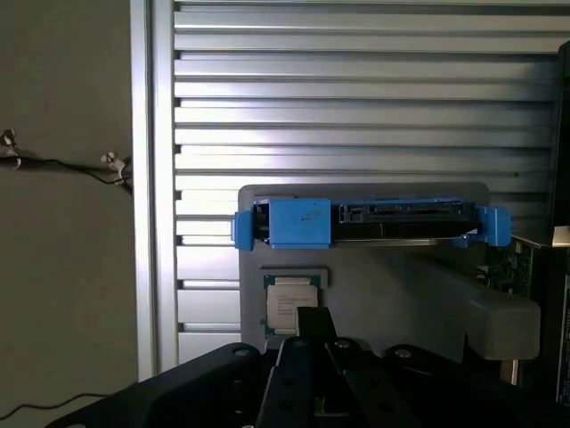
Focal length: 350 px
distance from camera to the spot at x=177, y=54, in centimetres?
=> Close to 29.4 cm.
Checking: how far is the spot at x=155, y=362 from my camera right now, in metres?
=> Looks like 0.309 m.
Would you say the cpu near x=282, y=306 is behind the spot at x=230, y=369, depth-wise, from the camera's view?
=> Yes.
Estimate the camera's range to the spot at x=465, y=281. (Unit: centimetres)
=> Around 20.6 cm.
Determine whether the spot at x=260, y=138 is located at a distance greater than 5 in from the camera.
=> Yes.
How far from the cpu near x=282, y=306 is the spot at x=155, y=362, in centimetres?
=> About 12.8 cm.
